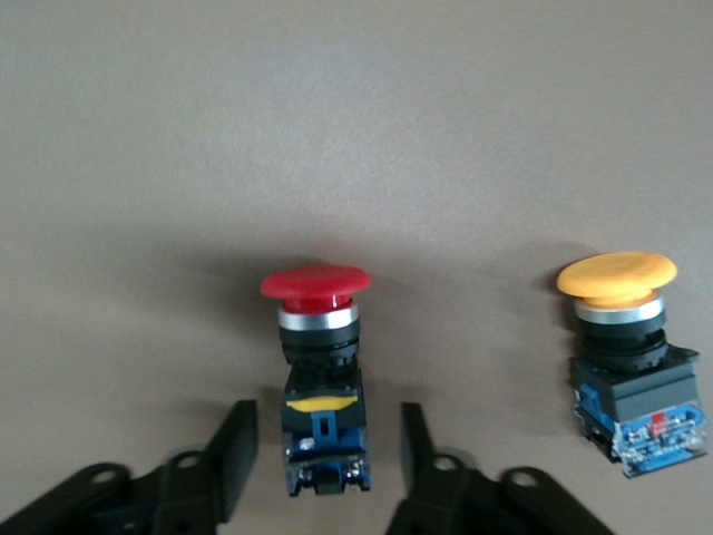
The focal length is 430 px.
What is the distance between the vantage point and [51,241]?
0.540ft

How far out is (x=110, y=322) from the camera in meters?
0.17

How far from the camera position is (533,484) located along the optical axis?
0.10 m

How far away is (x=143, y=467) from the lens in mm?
178

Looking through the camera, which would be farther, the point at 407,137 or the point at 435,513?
the point at 407,137

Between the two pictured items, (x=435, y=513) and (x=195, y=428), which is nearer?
(x=435, y=513)

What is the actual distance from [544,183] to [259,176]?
0.371ft

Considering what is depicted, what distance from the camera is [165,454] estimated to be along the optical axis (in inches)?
6.99

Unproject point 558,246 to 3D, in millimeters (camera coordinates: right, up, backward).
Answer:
(82, 9, -176)

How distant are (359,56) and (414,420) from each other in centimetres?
13.3

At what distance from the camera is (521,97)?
6.61 inches

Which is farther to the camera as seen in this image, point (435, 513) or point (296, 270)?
point (296, 270)

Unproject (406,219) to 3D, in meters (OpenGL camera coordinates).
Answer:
(0.019, 0.020, -0.171)

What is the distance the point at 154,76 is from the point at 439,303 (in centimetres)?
14.0

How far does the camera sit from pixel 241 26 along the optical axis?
15.9cm

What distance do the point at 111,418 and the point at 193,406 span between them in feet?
0.11

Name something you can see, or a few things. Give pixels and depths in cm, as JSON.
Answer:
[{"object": "red button", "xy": [316, 333], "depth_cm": 14.6}, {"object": "orange-capped button", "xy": [631, 344], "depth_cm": 15.7}]

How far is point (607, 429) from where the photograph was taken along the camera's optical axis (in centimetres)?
16.4
